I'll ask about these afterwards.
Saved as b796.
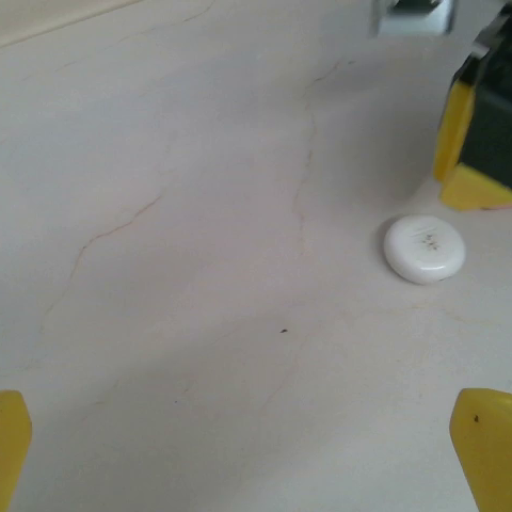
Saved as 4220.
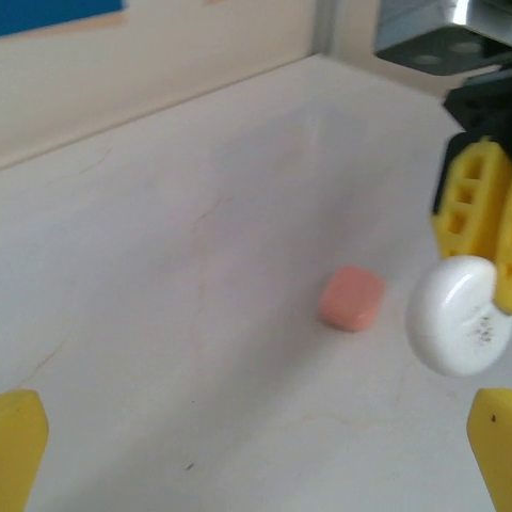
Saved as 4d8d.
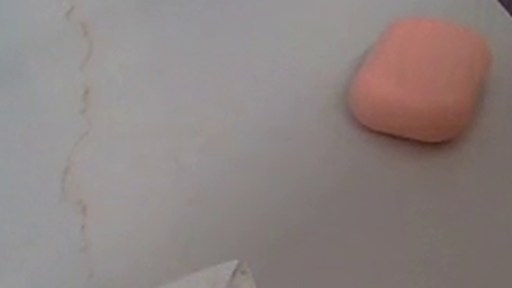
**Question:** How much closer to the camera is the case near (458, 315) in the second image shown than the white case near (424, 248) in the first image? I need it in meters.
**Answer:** 0.112 metres

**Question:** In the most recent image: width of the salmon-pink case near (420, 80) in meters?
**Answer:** 0.046 metres

